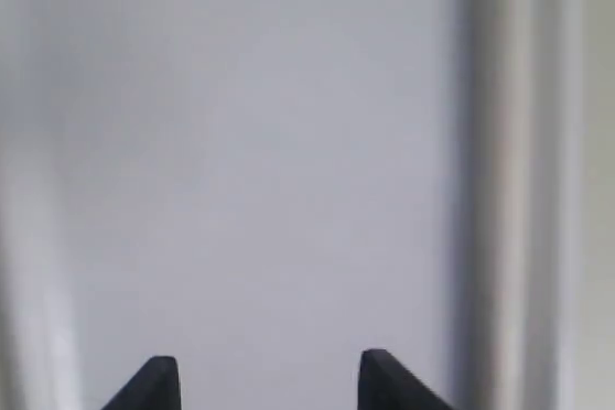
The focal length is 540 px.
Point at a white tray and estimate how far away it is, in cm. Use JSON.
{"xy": [240, 200], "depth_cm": 19.7}
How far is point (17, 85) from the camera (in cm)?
18.6
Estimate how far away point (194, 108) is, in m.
0.190
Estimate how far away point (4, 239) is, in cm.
20.0
